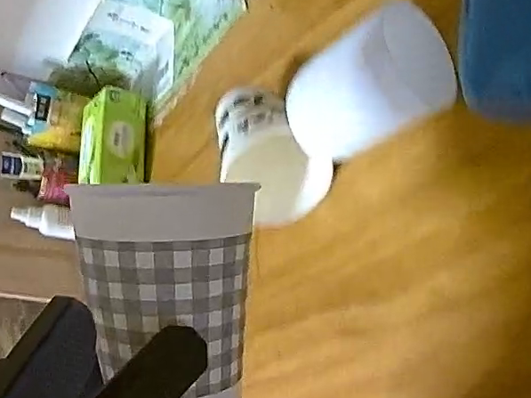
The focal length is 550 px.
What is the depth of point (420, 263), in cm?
28.4
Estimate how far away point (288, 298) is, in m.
0.362
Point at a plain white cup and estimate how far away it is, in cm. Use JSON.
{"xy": [388, 73], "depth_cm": 25.9}
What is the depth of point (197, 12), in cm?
59.2
